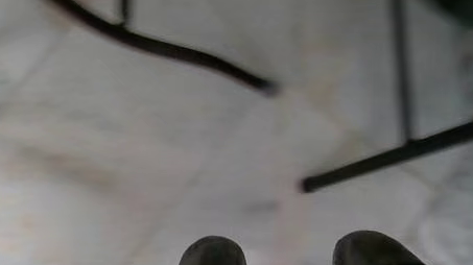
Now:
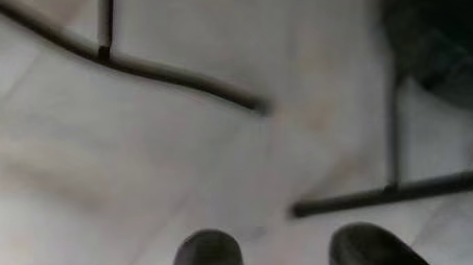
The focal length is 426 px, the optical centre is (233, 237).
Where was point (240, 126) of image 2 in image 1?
[248, 106]
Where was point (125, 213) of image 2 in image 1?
[137, 192]
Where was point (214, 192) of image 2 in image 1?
[224, 170]
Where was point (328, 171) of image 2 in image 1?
[335, 147]
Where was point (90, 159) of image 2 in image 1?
[102, 141]
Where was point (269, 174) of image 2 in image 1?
[278, 152]
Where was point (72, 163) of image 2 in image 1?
[84, 145]
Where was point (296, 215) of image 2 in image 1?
[304, 189]
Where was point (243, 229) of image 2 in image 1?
[252, 204]
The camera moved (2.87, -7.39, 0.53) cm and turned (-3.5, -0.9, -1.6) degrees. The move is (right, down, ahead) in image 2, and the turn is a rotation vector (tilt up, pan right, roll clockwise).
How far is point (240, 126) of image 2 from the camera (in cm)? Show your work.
Match in image 1: (248, 106)
Lens distortion: small
With the camera's turn undone = (248, 106) rotated by (3.5, 0.9, 1.6) degrees = (259, 77)
Disparity in y = 77 - 126 = -49 px
Pixels from centre = 77 - 237 = -160 px
Depth = (focal length · move down - pixels from centre · move ahead) / disparity = (426 · (-7.39) - (-160) · 0.53) / (-49) = (-3148.14 - (-84.8)) / (-49) = -3063.34 / (-49) = 62.5 cm
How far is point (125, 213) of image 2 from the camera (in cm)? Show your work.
Match in image 1: (137, 192)
Lens distortion: small
With the camera's turn undone = (137, 192) rotated by (3.5, 0.9, 1.6) degrees = (145, 163)
Disparity in y = 163 - 213 = -50 px
Pixels from centre = 163 - 237 = -74 px
Depth = (focal length · move down - pixels from centre · move ahead) / disparity = (426 · (-7.39) - (-74) · 0.53) / (-50) = (-3148.14 - (-39.22)) / (-50) = -3108.92 / (-50) = 62.2 cm
